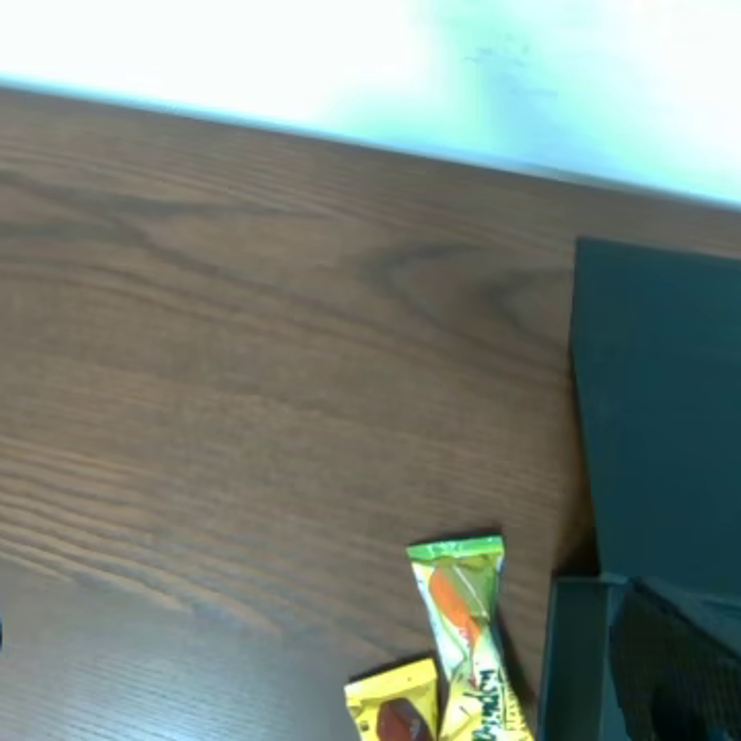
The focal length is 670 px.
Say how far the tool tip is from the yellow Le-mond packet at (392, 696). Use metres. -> Roughly 0.334 m.
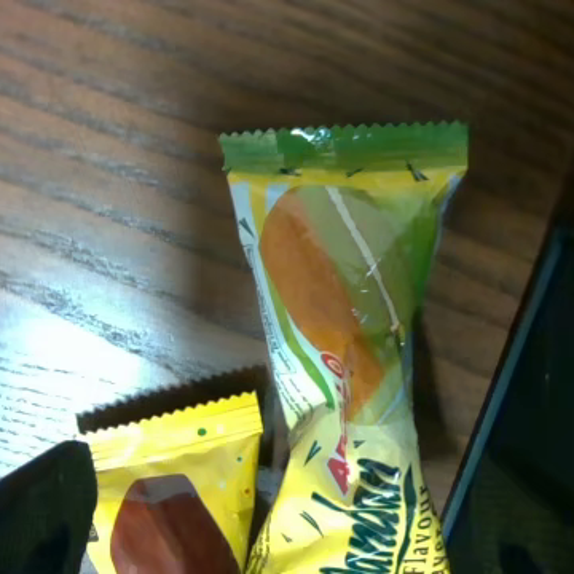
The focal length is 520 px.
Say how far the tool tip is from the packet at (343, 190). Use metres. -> Roughly 0.061 m.
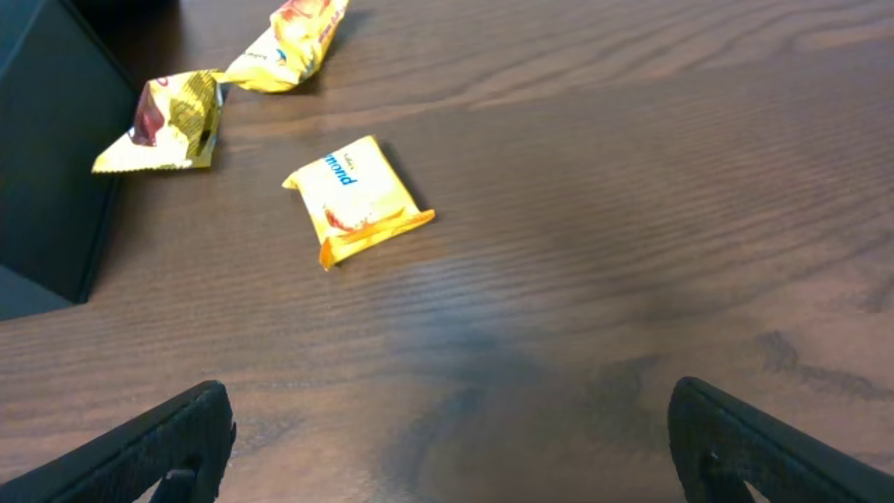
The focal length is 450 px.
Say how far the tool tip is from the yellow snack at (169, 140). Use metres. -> Roughly 0.249 m.
